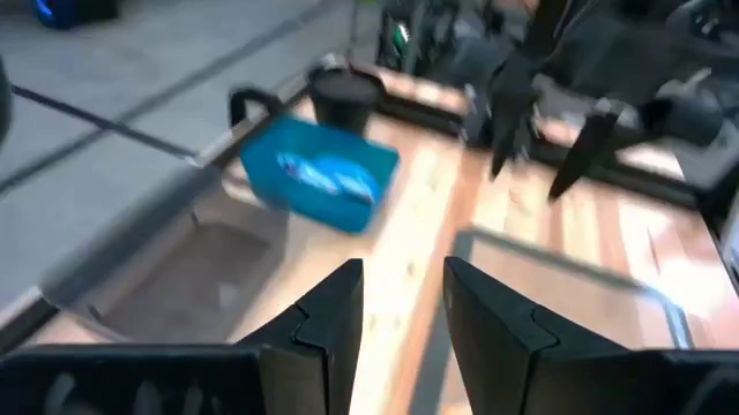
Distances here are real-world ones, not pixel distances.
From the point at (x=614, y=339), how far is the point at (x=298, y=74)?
2.541 m.
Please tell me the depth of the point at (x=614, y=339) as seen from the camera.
0.424 m.
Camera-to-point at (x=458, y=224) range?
0.529 m.
